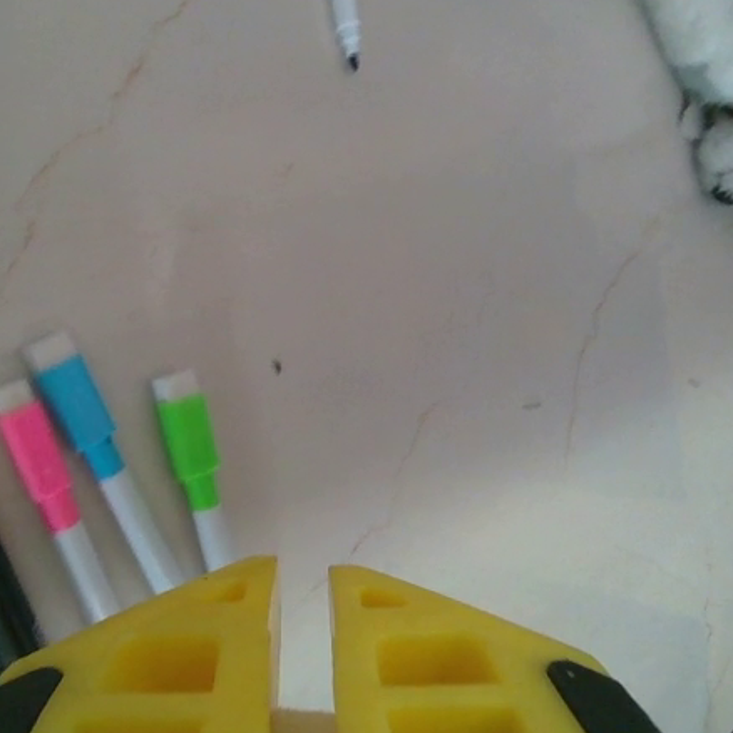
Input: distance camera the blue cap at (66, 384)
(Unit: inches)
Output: 6.9 inches
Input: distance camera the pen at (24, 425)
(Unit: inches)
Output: 6.6 inches
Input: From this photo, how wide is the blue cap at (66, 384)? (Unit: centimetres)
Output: 1.3 centimetres
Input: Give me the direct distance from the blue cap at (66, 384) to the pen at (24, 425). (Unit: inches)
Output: 0.6 inches
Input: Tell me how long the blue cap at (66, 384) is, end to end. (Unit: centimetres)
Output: 3.4 centimetres
